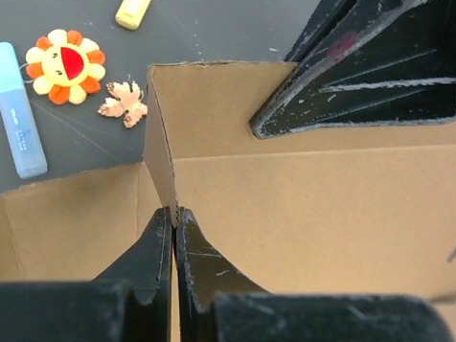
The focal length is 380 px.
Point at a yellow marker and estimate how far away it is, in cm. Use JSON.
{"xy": [128, 16], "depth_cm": 35.3}
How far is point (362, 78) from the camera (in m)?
0.143
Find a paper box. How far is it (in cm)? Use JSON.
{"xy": [346, 210], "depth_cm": 22.6}
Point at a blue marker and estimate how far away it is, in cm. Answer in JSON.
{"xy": [10, 90], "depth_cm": 30.4}
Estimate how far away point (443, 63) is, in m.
0.132
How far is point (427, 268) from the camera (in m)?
0.267
